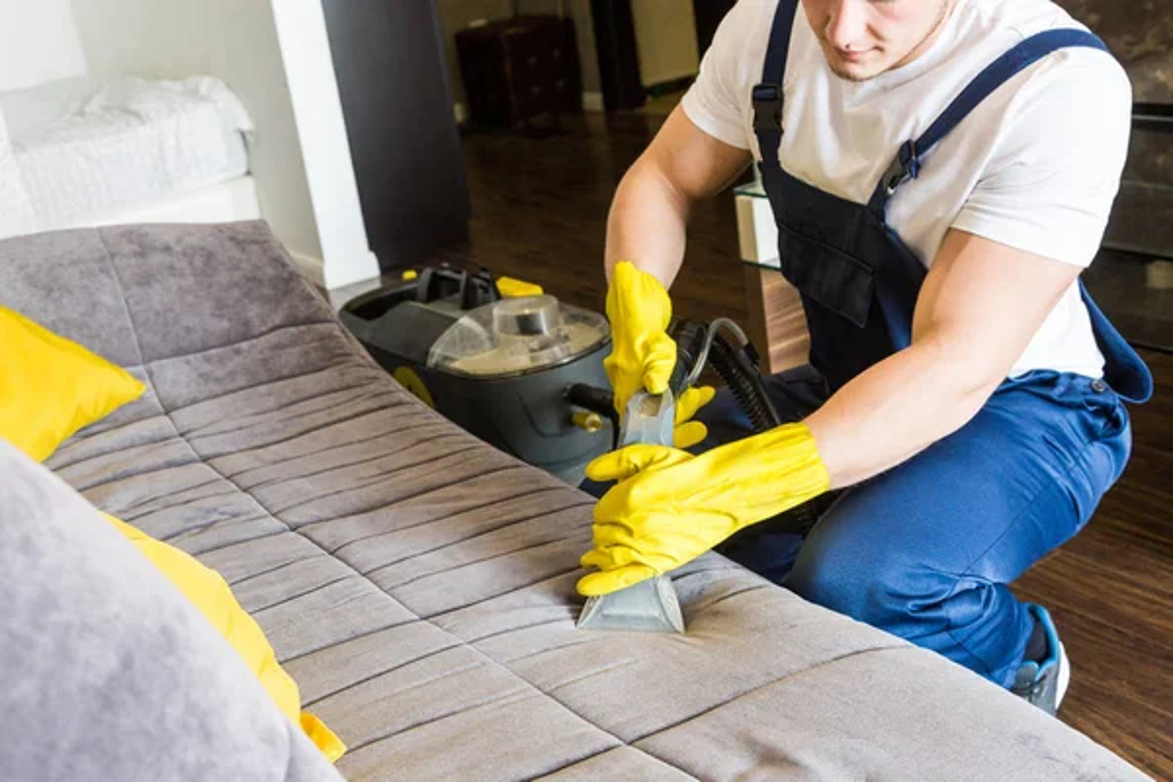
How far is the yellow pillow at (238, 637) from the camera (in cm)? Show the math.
Opposite edges: (115, 517), (337, 760)
Physical span ≈ 29.0 cm
Span in pixels = √((337 − 115)² + (760 − 517)²) = 329 px
Focal length ≈ 1390 px
Depth = focal length × physical span ÷ span in pixels = 1390 × 29.0 ÷ 329 = 122.5 cm
